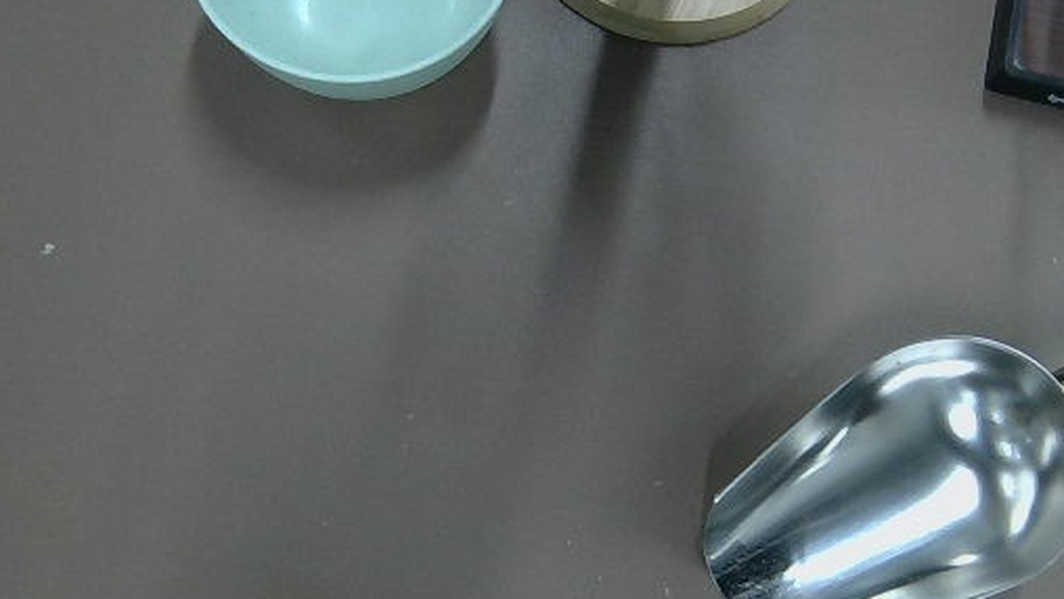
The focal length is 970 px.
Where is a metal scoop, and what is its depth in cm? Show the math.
Pixel: (901, 497)
Endpoints: (926, 342), (1008, 589)
Size in the image = √((1008 - 926)² + (589 - 342)²) = 260 px
Real size ≈ 9.7 cm
Depth = focal length · real size / size in the image = 970 · 9.7 / 260 = 36.2 cm
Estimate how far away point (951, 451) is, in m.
0.382
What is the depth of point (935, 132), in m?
0.439
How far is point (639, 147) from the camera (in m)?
0.432
